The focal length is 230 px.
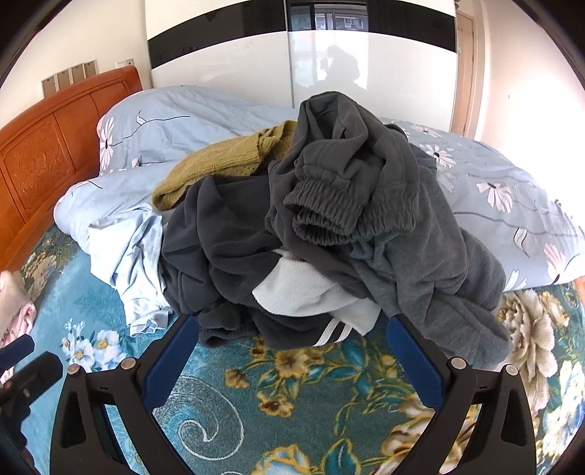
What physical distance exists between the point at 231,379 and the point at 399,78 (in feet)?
4.82

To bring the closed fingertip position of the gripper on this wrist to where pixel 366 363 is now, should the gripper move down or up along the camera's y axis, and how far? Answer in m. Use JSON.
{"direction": "down", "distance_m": 0.096}

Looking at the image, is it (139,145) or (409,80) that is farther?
(409,80)

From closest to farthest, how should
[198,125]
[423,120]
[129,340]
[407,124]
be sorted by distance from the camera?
[129,340] < [198,125] < [407,124] < [423,120]

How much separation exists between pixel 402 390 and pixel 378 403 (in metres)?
0.03

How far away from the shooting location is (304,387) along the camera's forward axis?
224 millimetres

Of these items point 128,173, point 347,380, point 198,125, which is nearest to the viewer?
point 347,380

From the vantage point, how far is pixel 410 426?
0.558 ft

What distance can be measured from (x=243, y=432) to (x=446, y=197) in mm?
486

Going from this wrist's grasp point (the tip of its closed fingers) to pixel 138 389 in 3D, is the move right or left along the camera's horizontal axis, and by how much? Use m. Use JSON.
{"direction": "left", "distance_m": 0.051}

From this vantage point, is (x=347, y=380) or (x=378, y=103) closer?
(x=347, y=380)

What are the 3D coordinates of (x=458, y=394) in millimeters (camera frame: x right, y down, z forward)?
(52, 45, 46)

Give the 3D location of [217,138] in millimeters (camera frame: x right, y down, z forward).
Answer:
(-238, -358, 620)

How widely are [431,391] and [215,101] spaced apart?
3.072ft

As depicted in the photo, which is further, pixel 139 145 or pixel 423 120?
pixel 423 120

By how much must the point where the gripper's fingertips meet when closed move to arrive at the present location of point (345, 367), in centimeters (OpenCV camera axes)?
(6.0, 10.0, 10.7)

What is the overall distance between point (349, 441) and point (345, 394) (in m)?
0.06

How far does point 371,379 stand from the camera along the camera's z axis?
0.22m

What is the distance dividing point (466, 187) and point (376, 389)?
43.4 centimetres

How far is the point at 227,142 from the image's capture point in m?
0.44

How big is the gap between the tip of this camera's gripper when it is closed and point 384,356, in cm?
18.1

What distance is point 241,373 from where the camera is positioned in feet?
0.79

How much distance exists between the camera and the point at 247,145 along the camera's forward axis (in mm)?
402

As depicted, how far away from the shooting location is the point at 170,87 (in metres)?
0.65

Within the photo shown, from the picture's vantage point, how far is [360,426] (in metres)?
0.18

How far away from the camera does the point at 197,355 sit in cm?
25.4

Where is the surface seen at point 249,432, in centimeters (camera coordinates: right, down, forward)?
(-4.8, 19.8, 18.5)
